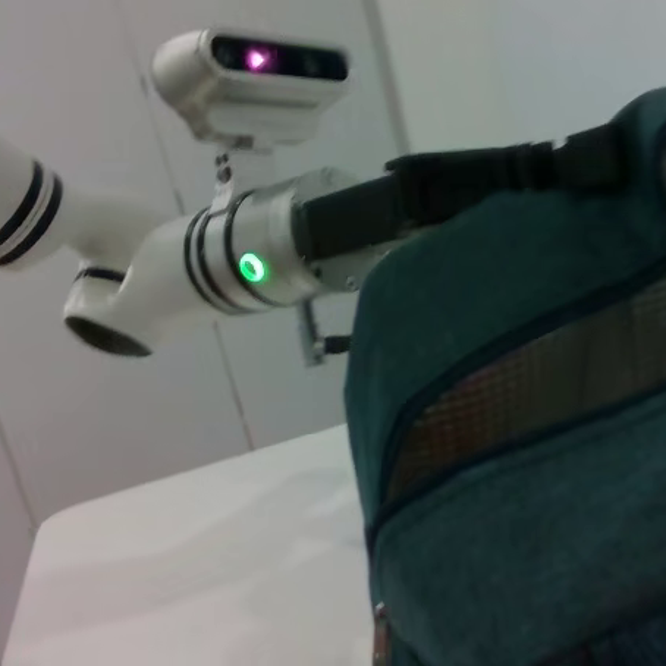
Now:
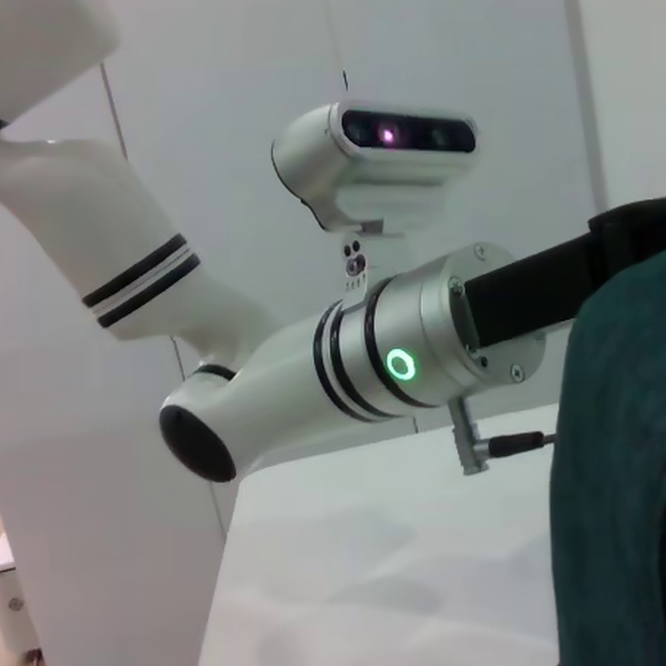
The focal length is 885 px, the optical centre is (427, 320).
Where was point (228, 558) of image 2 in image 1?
[19, 616]
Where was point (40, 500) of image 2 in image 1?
out of view
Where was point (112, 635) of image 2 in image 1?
out of view
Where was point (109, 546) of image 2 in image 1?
out of view
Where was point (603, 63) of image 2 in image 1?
[407, 74]
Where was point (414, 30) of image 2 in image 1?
hidden
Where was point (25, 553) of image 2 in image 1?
out of view
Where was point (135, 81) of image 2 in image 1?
out of view
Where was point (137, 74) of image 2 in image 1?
out of view
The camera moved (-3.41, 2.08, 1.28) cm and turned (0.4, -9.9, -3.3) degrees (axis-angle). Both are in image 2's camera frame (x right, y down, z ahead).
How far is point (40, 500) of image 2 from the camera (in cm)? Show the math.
Same point in image 1: out of view, so can't triangulate
Depth ≈ 154.7 cm
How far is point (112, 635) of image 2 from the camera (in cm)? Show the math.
Same point in image 1: out of view, so can't triangulate
Depth ≈ 161.7 cm
